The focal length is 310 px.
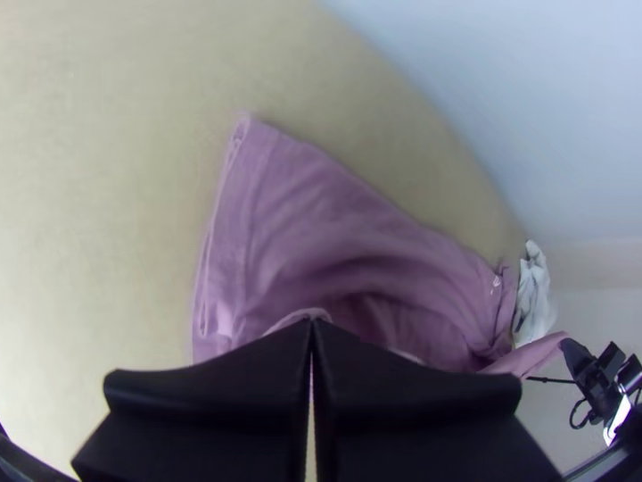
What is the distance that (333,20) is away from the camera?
0.25m

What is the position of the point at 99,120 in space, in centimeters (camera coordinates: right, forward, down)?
(-12.0, 12.6, -6.7)

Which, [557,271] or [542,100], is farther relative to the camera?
[557,271]

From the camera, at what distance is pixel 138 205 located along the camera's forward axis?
142 mm

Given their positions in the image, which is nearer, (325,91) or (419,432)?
(419,432)

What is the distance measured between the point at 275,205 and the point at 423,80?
41.2 cm

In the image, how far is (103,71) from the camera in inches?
4.90

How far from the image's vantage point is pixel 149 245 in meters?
0.14

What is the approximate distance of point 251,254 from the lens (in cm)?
16.9

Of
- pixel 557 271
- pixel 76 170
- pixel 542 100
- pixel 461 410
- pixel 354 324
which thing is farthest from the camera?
pixel 557 271

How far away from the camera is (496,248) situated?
488 millimetres

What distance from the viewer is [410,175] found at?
30.6 centimetres

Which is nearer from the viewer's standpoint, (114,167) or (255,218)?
(114,167)

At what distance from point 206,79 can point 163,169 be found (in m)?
0.07

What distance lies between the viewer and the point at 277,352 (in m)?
0.07

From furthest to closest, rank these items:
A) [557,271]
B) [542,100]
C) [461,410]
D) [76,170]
[557,271]
[542,100]
[76,170]
[461,410]

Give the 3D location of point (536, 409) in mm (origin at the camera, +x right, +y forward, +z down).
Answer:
(1268, 1263, 965)

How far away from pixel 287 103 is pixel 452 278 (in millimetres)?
258

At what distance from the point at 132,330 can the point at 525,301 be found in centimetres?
71.4

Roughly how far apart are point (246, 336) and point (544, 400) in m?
1.94

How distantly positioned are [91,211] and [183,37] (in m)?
0.13

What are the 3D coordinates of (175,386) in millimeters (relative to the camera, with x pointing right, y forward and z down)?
(-24, 43, 24)

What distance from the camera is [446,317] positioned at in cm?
33.0
